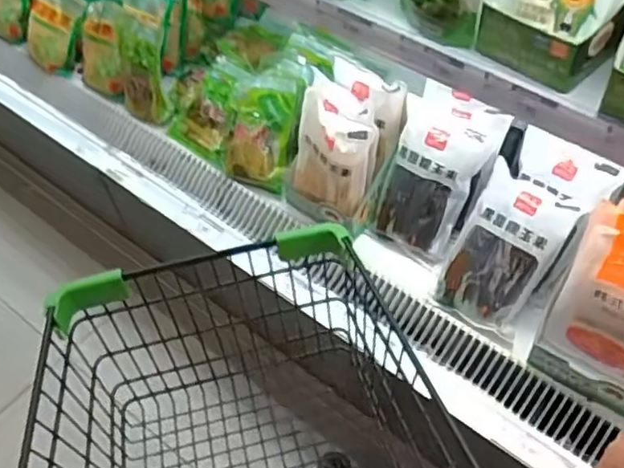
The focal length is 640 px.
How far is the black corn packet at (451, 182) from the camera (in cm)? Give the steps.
Endpoints: (466, 95), (403, 248)
Physical size ≈ 26.8 cm
Size in the image = √((466 − 403)² + (248 − 95)²) = 165 px
Distance from the camera = focal length × physical size ÷ size in the image = 640 × 26.8 ÷ 165 = 104.0 cm
